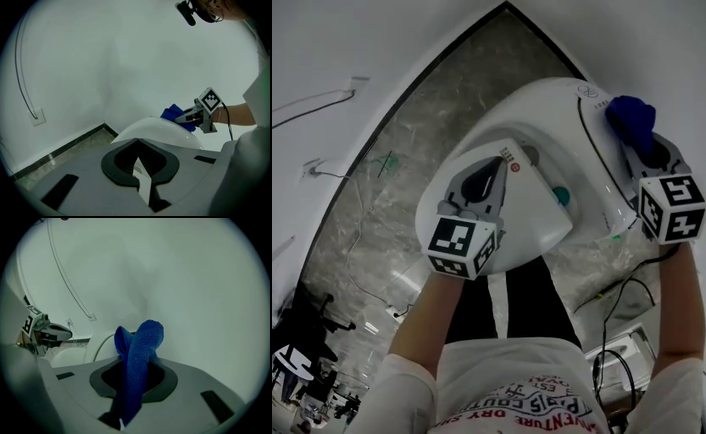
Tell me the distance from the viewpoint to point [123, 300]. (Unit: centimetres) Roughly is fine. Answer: 56 centimeters.
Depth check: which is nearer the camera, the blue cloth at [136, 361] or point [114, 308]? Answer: The blue cloth at [136, 361].
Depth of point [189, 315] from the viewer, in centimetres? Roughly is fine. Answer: 18 centimeters.
